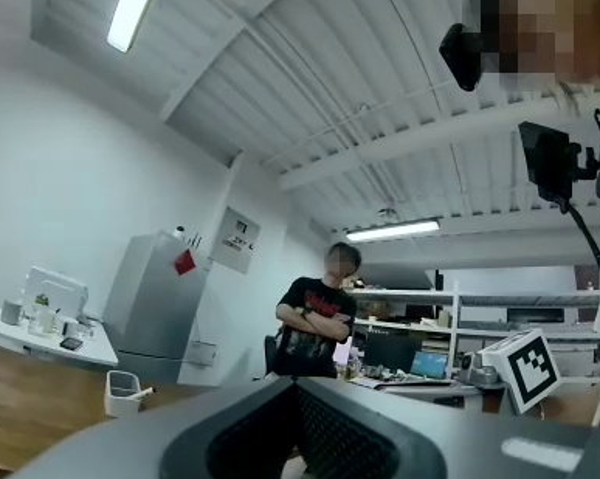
Input: Point [470, 261] or point [380, 76], which one's closer?
Output: point [380, 76]
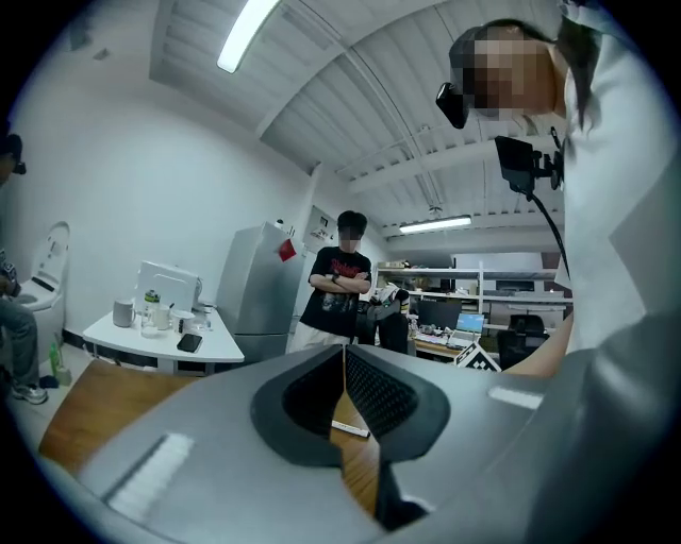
Input: Point [234, 303] or point [464, 342], which one's closer?
Output: point [234, 303]
